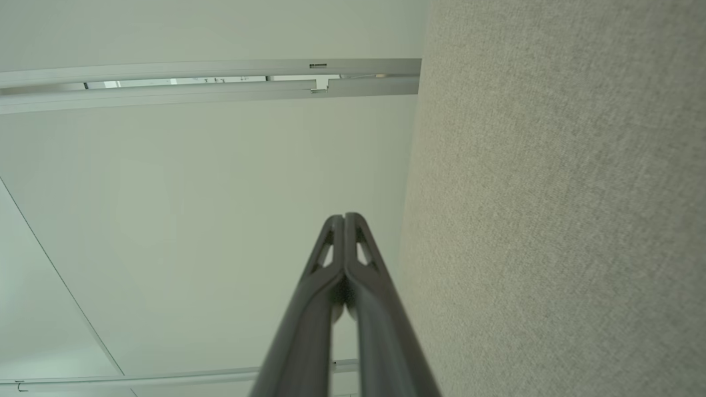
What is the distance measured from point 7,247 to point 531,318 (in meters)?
1.077

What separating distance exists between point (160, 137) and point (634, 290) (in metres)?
0.744

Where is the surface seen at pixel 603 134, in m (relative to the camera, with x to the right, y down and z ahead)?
(0.111, -0.028, 0.150)

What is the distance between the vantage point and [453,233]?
0.301 meters

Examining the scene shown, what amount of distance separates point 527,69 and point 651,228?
0.107 meters

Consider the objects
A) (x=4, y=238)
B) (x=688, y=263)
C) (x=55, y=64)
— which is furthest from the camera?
(x=4, y=238)

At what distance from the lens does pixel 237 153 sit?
69.7 centimetres

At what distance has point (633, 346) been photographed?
0.469ft

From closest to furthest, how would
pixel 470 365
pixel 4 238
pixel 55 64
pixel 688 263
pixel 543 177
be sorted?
pixel 688 263 → pixel 543 177 → pixel 470 365 → pixel 55 64 → pixel 4 238

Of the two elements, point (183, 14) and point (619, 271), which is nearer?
point (619, 271)

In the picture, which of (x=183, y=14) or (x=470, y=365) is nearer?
(x=470, y=365)

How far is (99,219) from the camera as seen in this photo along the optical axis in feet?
2.349

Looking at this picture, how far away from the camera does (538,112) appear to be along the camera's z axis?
0.187m

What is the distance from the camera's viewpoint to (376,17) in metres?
0.616

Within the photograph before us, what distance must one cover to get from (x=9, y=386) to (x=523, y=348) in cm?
152.6

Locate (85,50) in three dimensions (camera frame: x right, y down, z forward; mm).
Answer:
(-489, -272, 559)

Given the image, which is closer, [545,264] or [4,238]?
[545,264]

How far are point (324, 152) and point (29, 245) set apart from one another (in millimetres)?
748

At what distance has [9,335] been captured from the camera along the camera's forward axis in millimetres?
855

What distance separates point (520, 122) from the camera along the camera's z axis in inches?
7.97

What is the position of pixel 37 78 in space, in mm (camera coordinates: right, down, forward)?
(-591, -225, 560)

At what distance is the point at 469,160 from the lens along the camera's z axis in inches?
10.43

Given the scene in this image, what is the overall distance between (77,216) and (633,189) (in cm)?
93.8
